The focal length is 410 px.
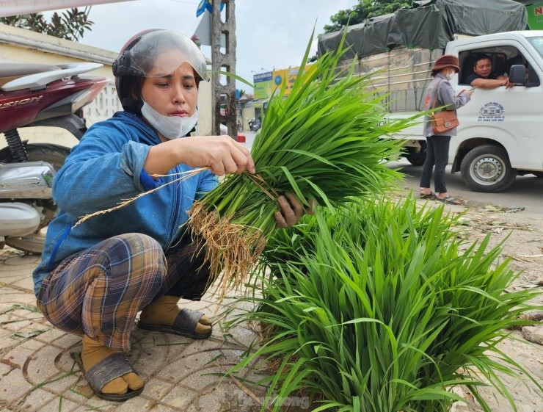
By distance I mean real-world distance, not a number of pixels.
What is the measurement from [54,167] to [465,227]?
3.47 meters

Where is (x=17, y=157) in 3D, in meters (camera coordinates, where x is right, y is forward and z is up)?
(-1.78, 2.89, 0.34)

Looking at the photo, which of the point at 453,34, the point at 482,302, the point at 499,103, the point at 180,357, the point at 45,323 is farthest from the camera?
the point at 453,34

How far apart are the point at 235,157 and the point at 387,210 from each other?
761mm

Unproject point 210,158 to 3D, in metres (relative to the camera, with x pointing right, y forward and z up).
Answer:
(-0.19, 1.25, 0.15)

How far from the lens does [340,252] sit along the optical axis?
1.40m

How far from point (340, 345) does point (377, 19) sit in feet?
25.8

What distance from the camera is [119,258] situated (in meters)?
1.42

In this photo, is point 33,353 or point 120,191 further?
point 33,353

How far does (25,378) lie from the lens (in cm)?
160

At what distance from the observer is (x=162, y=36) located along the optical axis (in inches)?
64.7

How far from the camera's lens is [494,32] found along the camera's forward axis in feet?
23.9

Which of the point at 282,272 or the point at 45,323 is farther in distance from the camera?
the point at 45,323

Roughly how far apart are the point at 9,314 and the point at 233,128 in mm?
4858

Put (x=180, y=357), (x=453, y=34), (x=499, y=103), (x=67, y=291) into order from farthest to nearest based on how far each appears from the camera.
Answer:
1. (x=453, y=34)
2. (x=499, y=103)
3. (x=180, y=357)
4. (x=67, y=291)

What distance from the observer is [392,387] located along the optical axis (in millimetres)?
1060

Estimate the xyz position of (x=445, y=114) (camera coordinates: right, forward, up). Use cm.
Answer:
(212, 500, 111)

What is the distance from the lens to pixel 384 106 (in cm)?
166

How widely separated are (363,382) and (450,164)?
5853 mm

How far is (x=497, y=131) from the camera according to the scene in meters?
5.53

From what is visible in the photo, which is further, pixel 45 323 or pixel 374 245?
pixel 45 323

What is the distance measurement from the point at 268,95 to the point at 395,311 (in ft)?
2.98

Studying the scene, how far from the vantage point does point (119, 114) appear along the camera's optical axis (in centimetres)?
172
